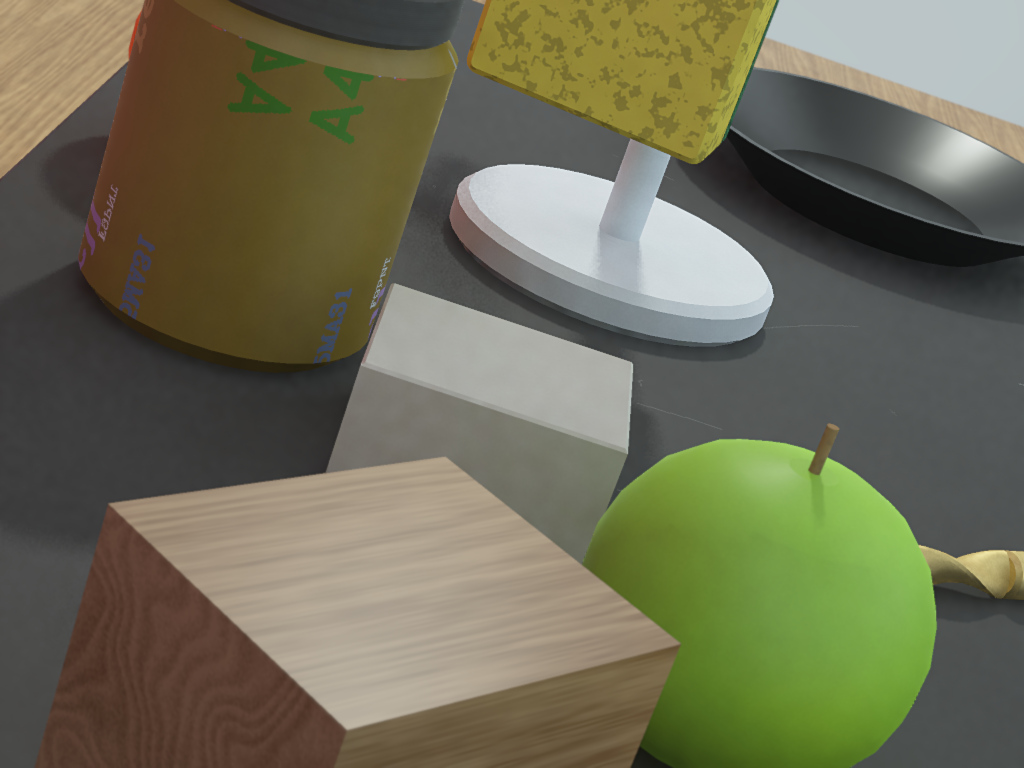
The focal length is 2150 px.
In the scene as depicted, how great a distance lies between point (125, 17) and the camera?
3.65 metres

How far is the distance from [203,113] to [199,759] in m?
0.21

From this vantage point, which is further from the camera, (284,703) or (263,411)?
(263,411)

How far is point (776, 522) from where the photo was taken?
15.86 inches

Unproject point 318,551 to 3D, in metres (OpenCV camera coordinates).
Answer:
(-0.032, 0.028, 0.354)

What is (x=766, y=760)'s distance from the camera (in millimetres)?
406

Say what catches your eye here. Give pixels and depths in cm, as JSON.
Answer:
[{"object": "box", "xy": [492, 411], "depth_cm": 48.4}]

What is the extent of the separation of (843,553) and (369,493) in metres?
0.09

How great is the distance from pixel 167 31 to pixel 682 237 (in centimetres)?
23.7

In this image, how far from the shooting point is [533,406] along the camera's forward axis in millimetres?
491

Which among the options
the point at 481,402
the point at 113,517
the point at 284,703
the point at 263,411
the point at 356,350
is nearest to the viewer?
the point at 284,703

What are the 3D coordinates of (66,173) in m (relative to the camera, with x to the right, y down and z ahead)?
(-0.128, -0.060, 0.615)

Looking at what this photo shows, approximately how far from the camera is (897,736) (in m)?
0.47

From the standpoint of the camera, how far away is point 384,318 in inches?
20.03

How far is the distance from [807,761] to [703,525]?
0.162 ft

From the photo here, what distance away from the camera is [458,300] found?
0.62m

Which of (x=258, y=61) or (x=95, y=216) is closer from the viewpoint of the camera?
(x=258, y=61)

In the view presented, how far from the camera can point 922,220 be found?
0.77 metres
